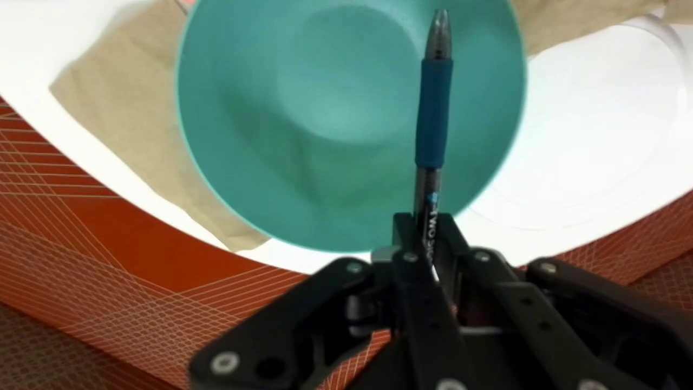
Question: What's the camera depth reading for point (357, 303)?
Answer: 11.8 cm

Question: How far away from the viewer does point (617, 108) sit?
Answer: 26.9 cm

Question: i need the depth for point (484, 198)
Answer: 30.2 cm

